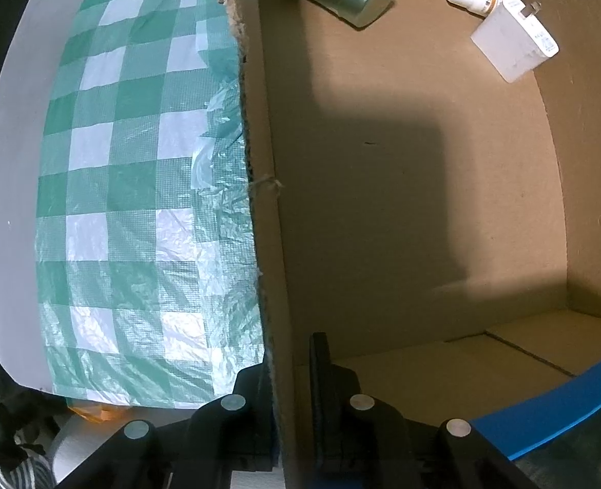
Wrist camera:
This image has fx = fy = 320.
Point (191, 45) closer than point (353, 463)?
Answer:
No
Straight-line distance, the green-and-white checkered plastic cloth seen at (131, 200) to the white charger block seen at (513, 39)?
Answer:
About 27.3 cm
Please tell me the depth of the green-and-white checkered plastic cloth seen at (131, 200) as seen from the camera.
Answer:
About 16.8 cm
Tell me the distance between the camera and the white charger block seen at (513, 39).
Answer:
About 14.3 cm
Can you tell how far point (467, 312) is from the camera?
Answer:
About 17.7 cm
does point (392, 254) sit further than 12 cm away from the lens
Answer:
Yes
